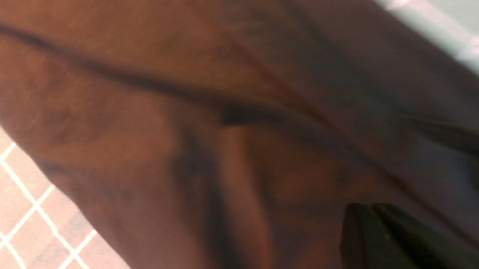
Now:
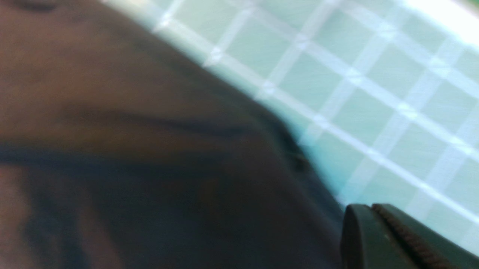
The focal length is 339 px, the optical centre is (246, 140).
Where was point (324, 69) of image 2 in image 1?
out of view
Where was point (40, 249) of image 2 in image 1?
[188, 198]
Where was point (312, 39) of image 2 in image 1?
out of view
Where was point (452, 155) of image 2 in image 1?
out of view
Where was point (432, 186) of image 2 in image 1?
out of view
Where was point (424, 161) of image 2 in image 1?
out of view
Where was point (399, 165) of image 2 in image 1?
out of view
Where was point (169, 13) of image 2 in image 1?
out of view
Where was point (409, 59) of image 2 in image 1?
out of view
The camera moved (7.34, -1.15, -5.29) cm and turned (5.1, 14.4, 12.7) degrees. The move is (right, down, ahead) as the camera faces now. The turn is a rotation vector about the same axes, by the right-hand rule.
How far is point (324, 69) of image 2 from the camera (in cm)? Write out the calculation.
In image 1: out of view, so can't triangulate
Depth ≈ 25.0 cm
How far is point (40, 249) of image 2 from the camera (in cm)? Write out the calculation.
In image 1: (188, 198)
Lens distortion: small
Corrected for the turn = (188, 198) rotated by (-5.1, -14.4, -12.7) degrees = (112, 258)
Parallax in x = 112 − 40 = 72 px
Pixels from centre = 112 − 246 = -134 px
Depth = (focal length × move right − pixels from centre × move ahead) ÷ parallax = (339 × 7.34 − (-134) × (-5.29)) ÷ 72 = (2488.26 − 708.86) ÷ 72 = 1779.4 ÷ 72 = 24.7 cm
